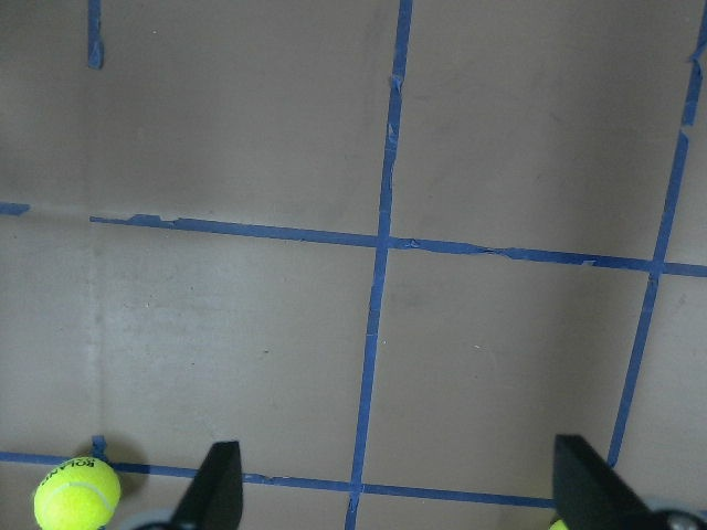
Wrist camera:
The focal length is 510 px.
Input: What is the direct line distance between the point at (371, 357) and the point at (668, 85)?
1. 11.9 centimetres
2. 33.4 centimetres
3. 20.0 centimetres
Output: 2
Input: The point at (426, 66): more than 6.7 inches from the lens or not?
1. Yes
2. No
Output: 1
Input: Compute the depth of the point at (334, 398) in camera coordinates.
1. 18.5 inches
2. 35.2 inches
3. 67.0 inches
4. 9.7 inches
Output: 1
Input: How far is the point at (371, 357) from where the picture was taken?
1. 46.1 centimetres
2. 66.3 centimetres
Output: 1
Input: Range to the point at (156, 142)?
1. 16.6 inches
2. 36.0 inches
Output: 1
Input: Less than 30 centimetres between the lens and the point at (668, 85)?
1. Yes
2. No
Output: 2
